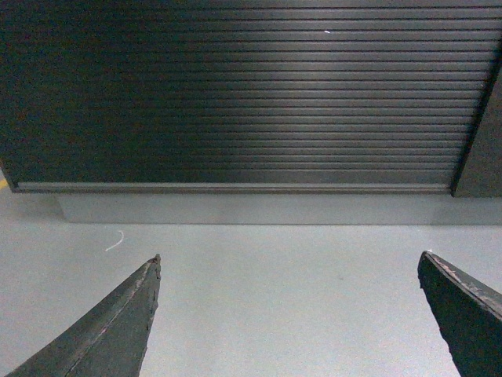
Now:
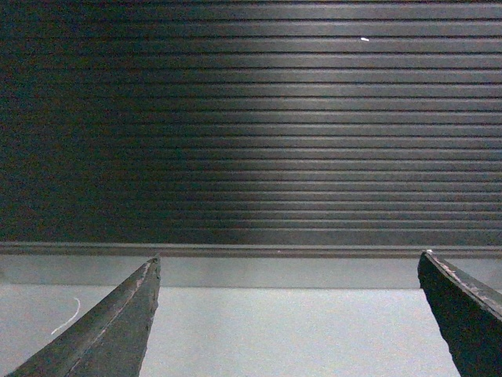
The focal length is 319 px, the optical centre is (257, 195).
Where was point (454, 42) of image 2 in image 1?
[349, 46]
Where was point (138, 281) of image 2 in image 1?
on the gripper
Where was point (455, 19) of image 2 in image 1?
[348, 30]
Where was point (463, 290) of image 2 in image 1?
on the gripper
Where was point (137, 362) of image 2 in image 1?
on the gripper
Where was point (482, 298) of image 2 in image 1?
on the gripper
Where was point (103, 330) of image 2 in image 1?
on the gripper
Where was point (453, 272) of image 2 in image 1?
on the gripper
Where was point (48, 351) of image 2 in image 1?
on the gripper
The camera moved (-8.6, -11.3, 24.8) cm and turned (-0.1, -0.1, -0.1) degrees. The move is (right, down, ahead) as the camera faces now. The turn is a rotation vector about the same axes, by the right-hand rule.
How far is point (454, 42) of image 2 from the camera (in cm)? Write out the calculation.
Same point in image 1: (349, 46)
Lens distortion: small
Without the rotation = (349, 46) rotated by (0.1, 0.1, 0.1) degrees = (350, 45)
Shift in x = 350 - 454 = -104 px
Pixels from centre = 350 - 257 = 93 px
Depth = (focal length × move right - pixels from centre × move ahead) / shift = (319 × (-8.6) - 93 × 24.8) / (-104) = (-2743.4 - 2306.4) / (-104) = -5049.8 / (-104) = 48.6 cm
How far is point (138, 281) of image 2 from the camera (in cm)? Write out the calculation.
Same point in image 1: it moves with the camera, so can't triangulate
Estimated depth ≈ 8.7 cm
